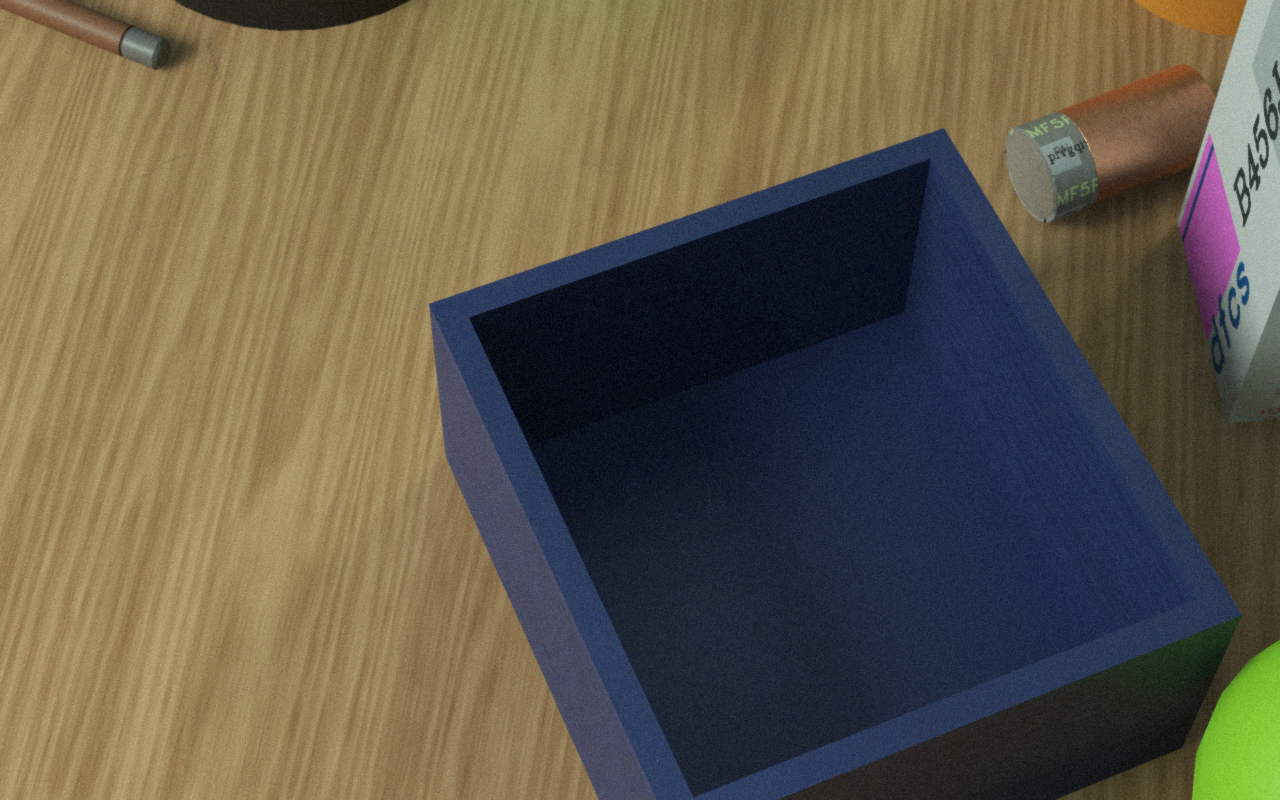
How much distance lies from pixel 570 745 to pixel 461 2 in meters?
0.224

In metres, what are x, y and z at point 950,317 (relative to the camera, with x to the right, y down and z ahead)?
(0.075, -0.020, 0.619)

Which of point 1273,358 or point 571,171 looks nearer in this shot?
point 1273,358

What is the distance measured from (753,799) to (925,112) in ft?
0.792

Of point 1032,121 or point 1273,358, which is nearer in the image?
point 1273,358

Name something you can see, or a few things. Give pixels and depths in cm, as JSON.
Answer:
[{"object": "bin", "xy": [825, 504], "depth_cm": 62.0}]

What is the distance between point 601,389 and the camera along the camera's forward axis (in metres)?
0.620

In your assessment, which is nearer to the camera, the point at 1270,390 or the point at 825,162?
the point at 1270,390

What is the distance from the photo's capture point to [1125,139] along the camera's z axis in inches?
25.69

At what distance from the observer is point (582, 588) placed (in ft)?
1.757

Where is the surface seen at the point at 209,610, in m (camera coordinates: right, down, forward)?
(-0.101, 0.050, 0.607)

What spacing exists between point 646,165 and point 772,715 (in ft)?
0.532

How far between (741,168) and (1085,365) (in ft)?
0.467

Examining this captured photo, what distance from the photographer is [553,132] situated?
0.682 meters

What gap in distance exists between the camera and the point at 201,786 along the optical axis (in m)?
0.583

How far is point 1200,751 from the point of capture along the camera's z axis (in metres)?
0.548

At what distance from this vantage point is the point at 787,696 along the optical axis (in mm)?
593

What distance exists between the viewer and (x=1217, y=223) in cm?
63.1
